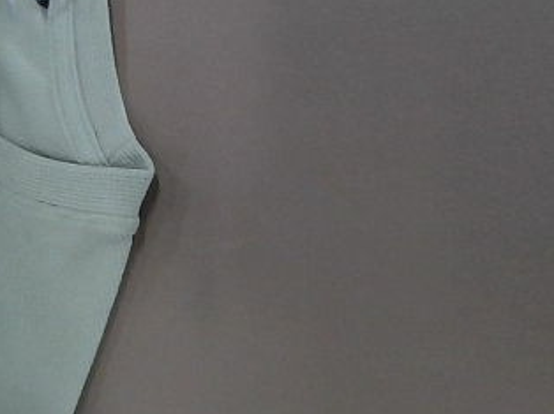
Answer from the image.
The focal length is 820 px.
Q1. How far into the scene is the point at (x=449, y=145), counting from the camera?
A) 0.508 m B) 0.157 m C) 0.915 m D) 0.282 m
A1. D)

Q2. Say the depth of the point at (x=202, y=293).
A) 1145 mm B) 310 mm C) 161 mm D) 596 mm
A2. B)

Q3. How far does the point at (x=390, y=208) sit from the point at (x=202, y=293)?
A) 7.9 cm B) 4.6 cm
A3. A)

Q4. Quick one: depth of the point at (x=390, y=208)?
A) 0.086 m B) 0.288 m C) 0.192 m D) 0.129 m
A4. B)

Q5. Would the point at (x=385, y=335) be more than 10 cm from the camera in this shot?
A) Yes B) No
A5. A)

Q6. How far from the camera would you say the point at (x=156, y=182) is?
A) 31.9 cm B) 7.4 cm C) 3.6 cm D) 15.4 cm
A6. A)

